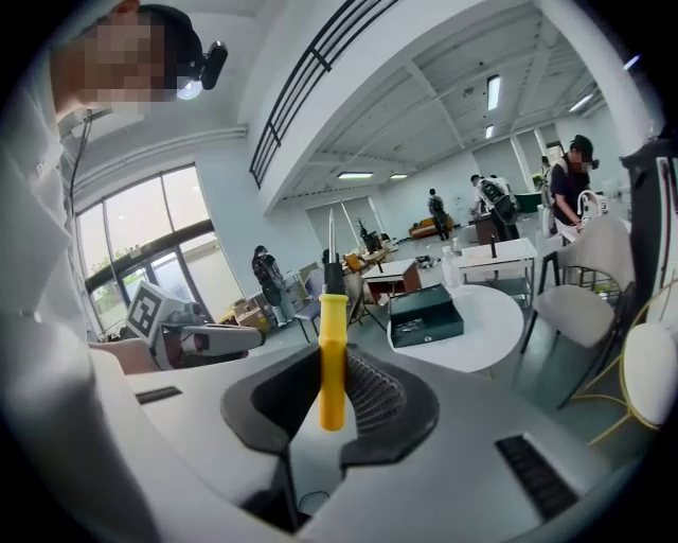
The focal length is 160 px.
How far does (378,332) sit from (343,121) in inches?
111.49

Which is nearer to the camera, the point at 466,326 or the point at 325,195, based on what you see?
the point at 466,326

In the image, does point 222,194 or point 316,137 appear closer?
point 316,137

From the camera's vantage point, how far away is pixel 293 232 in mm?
4161

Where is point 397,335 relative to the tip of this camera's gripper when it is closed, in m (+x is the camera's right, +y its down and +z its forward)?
(0.214, 0.175, 0.389)

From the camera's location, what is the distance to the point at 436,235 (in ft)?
16.526

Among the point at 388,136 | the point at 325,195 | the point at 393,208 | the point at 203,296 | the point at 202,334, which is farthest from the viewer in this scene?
the point at 393,208

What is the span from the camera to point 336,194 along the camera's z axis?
505.1 centimetres

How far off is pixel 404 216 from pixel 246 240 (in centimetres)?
601.1

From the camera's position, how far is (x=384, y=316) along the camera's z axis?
187.5 cm

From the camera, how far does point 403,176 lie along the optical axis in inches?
200.78

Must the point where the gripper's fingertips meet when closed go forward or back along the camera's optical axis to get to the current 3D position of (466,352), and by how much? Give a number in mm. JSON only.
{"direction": "forward", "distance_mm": 246}

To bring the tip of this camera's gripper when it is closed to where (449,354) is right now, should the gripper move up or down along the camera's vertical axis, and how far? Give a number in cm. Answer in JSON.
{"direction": "down", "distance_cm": 20.0}

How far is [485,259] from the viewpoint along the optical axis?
1.041 metres

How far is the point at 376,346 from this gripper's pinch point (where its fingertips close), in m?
1.567

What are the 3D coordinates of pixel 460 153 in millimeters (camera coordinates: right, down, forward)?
(3867, -3563, 3615)

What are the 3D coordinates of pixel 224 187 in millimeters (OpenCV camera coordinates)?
(-2703, -1947, 3185)

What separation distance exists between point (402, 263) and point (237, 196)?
3899mm

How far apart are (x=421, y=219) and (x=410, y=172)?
1.729 m

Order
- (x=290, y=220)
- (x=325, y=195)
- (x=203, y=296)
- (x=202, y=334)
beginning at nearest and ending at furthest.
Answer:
(x=202, y=334)
(x=203, y=296)
(x=290, y=220)
(x=325, y=195)

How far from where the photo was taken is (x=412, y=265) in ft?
6.111

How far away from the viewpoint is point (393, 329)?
572 mm

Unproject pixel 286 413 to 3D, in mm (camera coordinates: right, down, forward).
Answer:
(-26, 77, 66)

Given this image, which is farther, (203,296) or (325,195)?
(325,195)

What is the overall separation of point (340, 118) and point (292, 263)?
10.817ft

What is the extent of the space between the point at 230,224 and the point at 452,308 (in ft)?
13.679

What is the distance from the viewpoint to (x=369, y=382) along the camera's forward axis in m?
0.072
